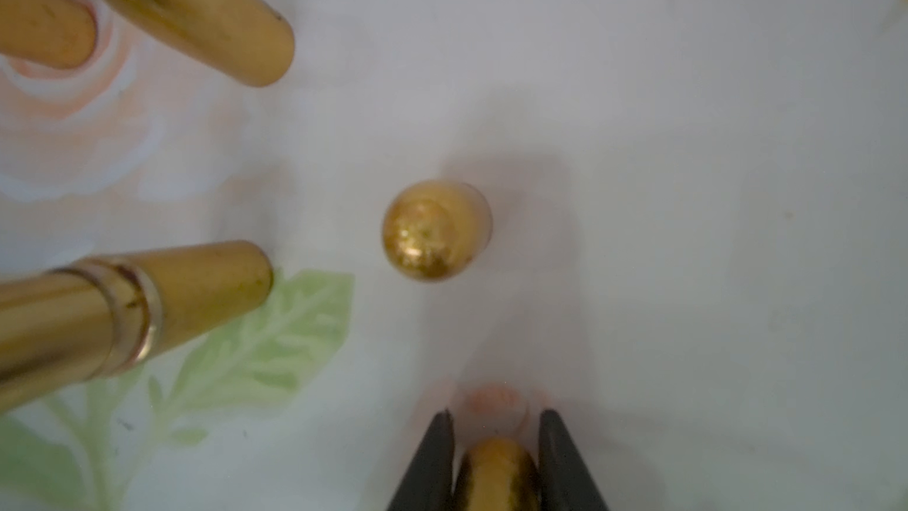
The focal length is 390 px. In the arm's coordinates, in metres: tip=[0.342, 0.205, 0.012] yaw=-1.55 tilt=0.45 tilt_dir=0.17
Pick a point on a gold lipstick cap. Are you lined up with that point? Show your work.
Gold lipstick cap: at (497, 487)
Spot straight below the gripper: (497, 427)
Offset right in the image: about 0.002 m
Offset up in the image: about -0.002 m
Image right, in the arm's axes = (cos(yaw), sin(yaw)) = (cos(-1.55), sin(-1.55)) = (0.021, -1.000)
Image up, in the arm's axes = (-sin(yaw), cos(yaw)) = (1.000, 0.021)
Move = offset right * image right + offset up * image up = 0.002 * (0.021, -1.000) + (-0.002) * (1.000, 0.021) = (-0.002, -0.002) m
Target = tip + move = (0.342, 0.205) + (-0.002, -0.002) = (0.340, 0.203) m
Length of the move = sqrt((-0.002)^2 + (-0.002)^2) = 0.003 m
Lined up (within 0.02 m)? 0.003 < 0.02, so yes
